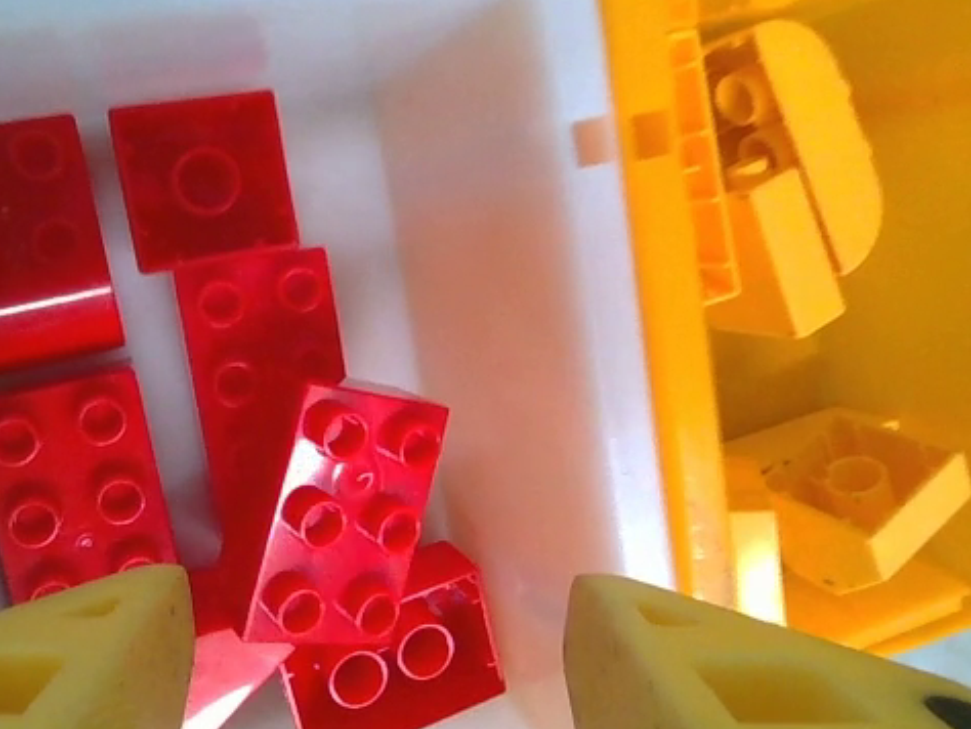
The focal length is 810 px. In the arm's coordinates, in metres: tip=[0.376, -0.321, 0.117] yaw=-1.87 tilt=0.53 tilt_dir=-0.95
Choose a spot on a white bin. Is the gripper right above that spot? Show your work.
White bin: at (554, 228)
Spot straight below the gripper: (286, 500)
Offset right in the image ≈ 0.036 m
Offset up in the image ≈ 0.047 m
Image right, in the arm's axes = (cos(yaw), sin(yaw)) = (cos(-1.87), sin(-1.87)) = (-0.295, -0.956)
Image up, in the arm's axes = (-sin(yaw), cos(yaw)) = (0.956, -0.295)
Move = offset right * image right + offset up * image up = 0.036 * (-0.295, -0.956) + 0.047 * (0.956, -0.295) = (0.034, -0.048) m
Goal = tip + move = (0.376, -0.321) + (0.034, -0.048) = (0.410, -0.369) m
Length of the move = sqrt(0.034^2 + (-0.048)^2) = 0.059 m
Lined up (within 0.02 m)? 0.059 >= 0.02, so no
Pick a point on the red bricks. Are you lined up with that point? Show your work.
Red bricks: at (226, 187)
Spot straight below the gripper: (286, 500)
Offset right in the image ≈ -0.007 m
Offset up in the image ≈ 0.056 m
Image right, in the arm's axes = (cos(yaw), sin(yaw)) = (cos(-1.87), sin(-1.87)) = (-0.295, -0.956)
Image up, in the arm's axes = (-sin(yaw), cos(yaw)) = (0.956, -0.295)
Move = offset right * image right + offset up * image up = -0.007 * (-0.295, -0.956) + 0.056 * (0.956, -0.295) = (0.056, -0.010) m
Goal = tip + move = (0.376, -0.321) + (0.056, -0.010) = (0.432, -0.331) m
Length of the move = sqrt(0.056^2 + (-0.010)^2) = 0.057 m
Lined up (within 0.02 m)? 0.057 >= 0.02, so no
